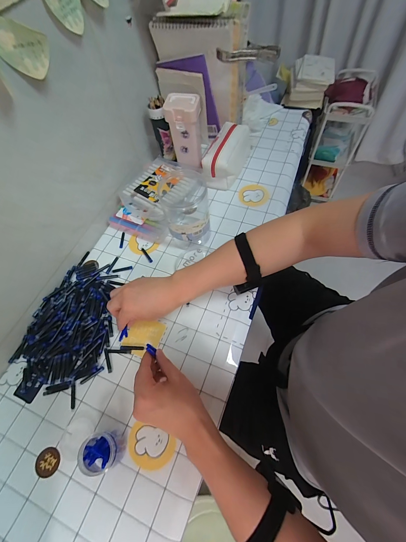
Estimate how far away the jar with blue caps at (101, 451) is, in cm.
37.3
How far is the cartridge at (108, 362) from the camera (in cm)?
46.0
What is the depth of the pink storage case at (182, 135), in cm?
63.7
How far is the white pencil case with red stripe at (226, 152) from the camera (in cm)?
65.7
